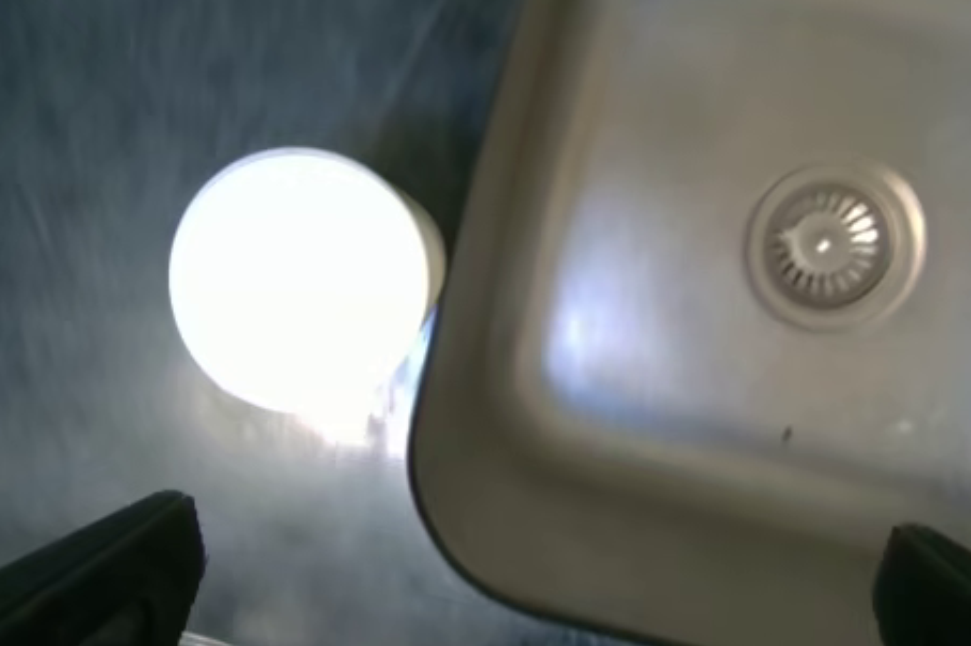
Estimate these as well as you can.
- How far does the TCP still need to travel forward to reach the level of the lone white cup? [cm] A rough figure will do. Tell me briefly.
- Roughly 11 cm.
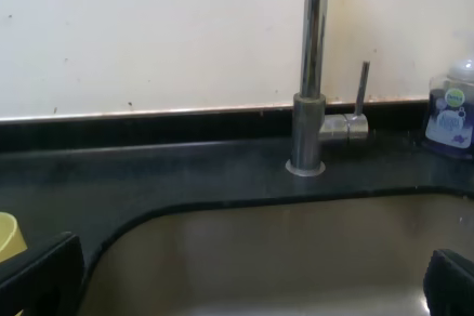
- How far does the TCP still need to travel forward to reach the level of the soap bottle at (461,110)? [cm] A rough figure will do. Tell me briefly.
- Roughly 32 cm.
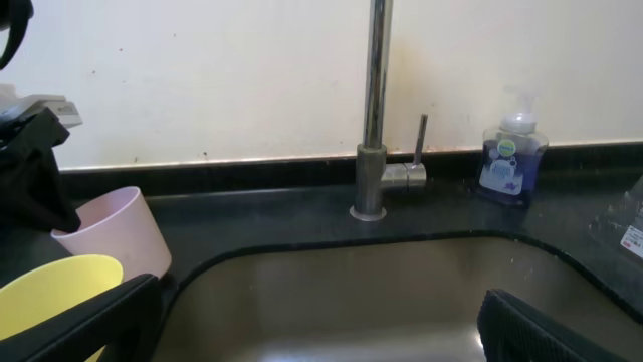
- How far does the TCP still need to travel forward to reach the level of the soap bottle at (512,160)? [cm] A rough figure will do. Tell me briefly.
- Roughly 32 cm.
